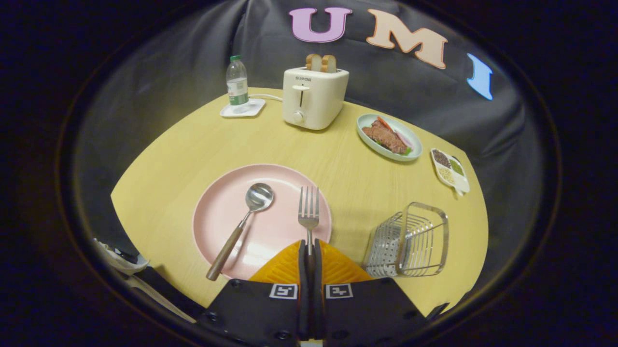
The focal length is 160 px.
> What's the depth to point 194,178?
~26.5 cm
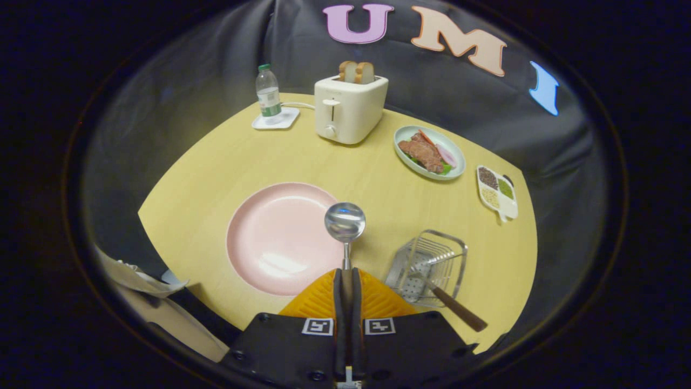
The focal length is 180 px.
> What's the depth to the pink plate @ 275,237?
~26.8 cm
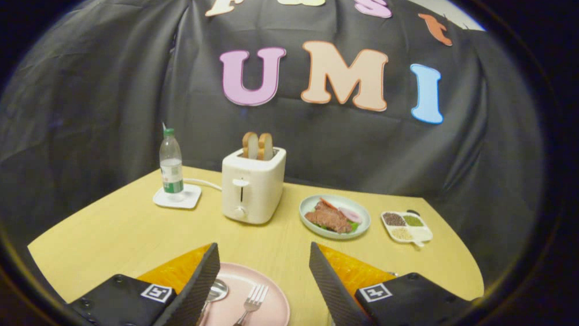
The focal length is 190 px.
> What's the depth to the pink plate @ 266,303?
~21.5 cm
